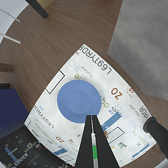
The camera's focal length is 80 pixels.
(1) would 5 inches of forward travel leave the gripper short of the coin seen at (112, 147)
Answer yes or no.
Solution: no
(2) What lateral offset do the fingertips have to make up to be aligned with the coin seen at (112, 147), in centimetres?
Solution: Compared with the fingertips, the coin seen at (112, 147) sits off to the side by 13.8 centimetres right.
